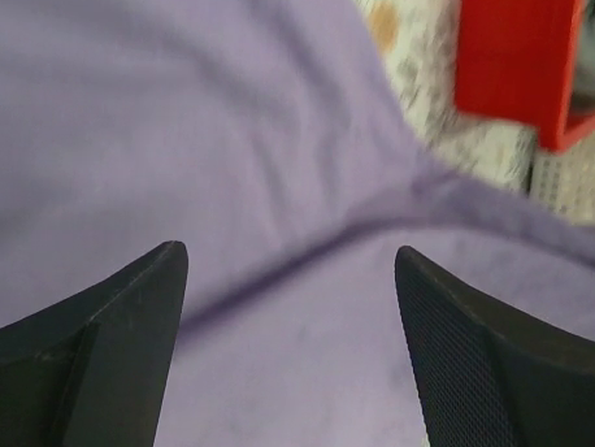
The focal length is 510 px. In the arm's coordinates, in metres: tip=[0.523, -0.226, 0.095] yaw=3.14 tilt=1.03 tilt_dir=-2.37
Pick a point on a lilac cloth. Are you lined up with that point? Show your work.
Lilac cloth: pixel (133, 61)
Spot straight below the gripper: (146, 212)
Offset right in the picture ~ -0.003 m
Offset up in the picture ~ 0.056 m
Picture right, in the arm's axes = (cos(yaw), sin(yaw)) = (cos(3.14), sin(3.14)) = (-1.000, 0.002)
Picture up, in the arm's axes = (-sin(yaw), cos(yaw)) = (-0.002, -1.000)
Move = offset right * picture right + offset up * picture up = -0.003 * (-1.000, 0.002) + 0.056 * (-0.002, -1.000) = (0.003, -0.056) m
Target = tip + move = (0.523, -0.226) + (0.003, -0.056) = (0.526, -0.282) m
Length of the move = sqrt(0.003**2 + (-0.056)**2) = 0.056 m
Lined up (within 0.02 m)? 0.056 >= 0.02, so no
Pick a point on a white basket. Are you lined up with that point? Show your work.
White basket: pixel (577, 182)
Spot straight below the gripper: (146, 212)
Offset right in the picture ~ 0.442 m
Offset up in the picture ~ -0.052 m (as if seen from straight overhead; perspective puts the point's pixel above the landing spot)
Picture right, in the arm's axes = (cos(yaw), sin(yaw)) = (cos(3.14), sin(3.14)) = (-1.000, 0.002)
Picture up, in the arm's axes = (-sin(yaw), cos(yaw)) = (-0.002, -1.000)
Move = offset right * picture right + offset up * picture up = 0.442 * (-1.000, 0.002) + (-0.052) * (-0.002, -1.000) = (-0.442, 0.053) m
Target = tip + move = (0.523, -0.226) + (-0.442, 0.053) = (0.081, -0.173) m
Length of the move = sqrt((-0.442)**2 + 0.053**2) = 0.445 m
Lined up (within 0.02 m)? 0.445 >= 0.02, so no
